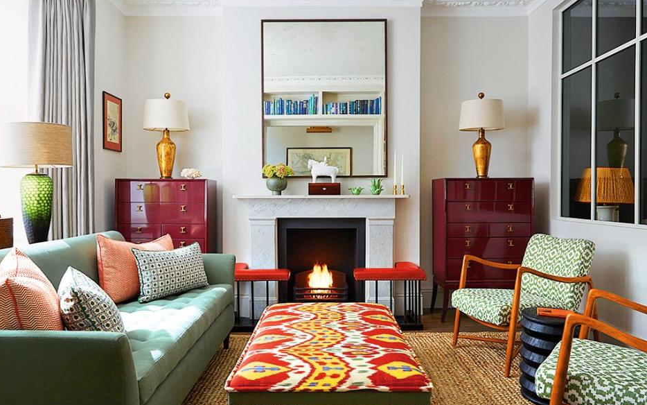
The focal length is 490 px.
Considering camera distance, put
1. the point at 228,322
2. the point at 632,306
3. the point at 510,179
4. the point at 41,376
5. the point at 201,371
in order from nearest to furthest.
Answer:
the point at 41,376
the point at 632,306
the point at 201,371
the point at 228,322
the point at 510,179

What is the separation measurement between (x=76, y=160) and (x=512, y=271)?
12.2ft

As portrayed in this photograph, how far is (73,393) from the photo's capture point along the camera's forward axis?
165 centimetres

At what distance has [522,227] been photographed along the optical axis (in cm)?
432

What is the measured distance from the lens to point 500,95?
482cm

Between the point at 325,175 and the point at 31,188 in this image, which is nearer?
the point at 31,188

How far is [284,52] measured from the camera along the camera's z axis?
179 inches

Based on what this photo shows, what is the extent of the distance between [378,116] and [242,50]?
141 centimetres

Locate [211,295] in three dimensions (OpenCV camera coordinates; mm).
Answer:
(-695, 575, 3032)

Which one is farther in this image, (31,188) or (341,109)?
(341,109)

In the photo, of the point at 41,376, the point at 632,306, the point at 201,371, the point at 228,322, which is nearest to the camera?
the point at 41,376

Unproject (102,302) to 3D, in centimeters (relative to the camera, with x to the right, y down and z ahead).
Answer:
(-88, 40, 194)

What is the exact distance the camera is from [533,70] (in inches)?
186

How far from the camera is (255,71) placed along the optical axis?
454 centimetres

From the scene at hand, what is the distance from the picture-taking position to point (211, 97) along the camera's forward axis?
4.80 m

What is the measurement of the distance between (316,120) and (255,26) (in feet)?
3.39

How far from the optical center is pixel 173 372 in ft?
7.11

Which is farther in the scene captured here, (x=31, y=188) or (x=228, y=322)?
(x=228, y=322)

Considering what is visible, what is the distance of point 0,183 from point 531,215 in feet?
13.5

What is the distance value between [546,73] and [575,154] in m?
0.87

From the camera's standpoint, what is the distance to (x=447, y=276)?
4.30 m

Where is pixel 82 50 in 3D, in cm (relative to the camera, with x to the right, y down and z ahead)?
(-187, -118, 379)

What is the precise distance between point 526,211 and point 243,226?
8.44 feet
